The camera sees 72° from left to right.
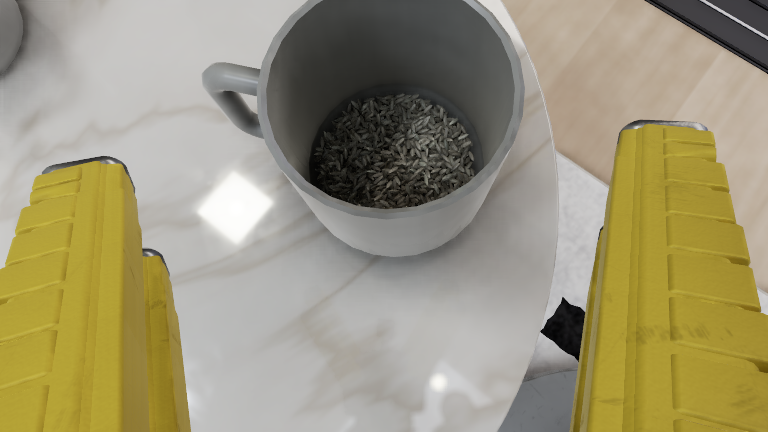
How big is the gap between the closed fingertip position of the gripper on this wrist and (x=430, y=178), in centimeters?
17.2

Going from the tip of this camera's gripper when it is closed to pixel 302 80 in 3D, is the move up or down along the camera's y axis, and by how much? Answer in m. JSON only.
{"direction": "up", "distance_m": 0.065}

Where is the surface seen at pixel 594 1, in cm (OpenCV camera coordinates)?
(36.9, -37.6, 93.4)

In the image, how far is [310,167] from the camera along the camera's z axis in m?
0.314

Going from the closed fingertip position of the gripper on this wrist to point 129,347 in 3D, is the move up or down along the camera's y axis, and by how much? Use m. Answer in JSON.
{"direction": "down", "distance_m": 0.024}

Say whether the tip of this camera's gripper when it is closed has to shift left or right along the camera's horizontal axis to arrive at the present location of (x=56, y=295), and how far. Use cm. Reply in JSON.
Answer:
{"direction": "left", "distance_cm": 5.3}

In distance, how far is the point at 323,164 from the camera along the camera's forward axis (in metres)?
0.317

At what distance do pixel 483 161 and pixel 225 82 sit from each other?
148 millimetres

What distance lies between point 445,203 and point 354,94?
0.141 metres

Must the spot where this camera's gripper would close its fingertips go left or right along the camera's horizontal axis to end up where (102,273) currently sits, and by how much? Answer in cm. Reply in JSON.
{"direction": "left", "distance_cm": 4.9}

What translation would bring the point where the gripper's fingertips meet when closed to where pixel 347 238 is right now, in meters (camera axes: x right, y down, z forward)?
(-0.016, 0.014, 0.127)

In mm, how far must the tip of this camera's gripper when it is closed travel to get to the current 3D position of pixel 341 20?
137

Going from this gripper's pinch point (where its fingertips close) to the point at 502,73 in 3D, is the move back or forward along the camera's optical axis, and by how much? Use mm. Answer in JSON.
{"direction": "forward", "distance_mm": 86}

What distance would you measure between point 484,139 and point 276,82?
0.122 metres

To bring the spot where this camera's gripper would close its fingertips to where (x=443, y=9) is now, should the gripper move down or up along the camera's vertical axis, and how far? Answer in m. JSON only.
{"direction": "up", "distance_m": 0.091}

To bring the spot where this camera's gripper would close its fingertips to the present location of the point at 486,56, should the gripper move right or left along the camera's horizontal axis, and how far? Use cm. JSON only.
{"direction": "right", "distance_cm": 4.9}

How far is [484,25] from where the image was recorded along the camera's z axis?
22.8 cm

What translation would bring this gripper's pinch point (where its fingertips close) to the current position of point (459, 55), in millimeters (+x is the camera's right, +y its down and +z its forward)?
(40, -78, 119)

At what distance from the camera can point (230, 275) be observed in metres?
0.326

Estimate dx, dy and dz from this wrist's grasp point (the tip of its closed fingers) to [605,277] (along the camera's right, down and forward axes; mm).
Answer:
(39, 12, -60)
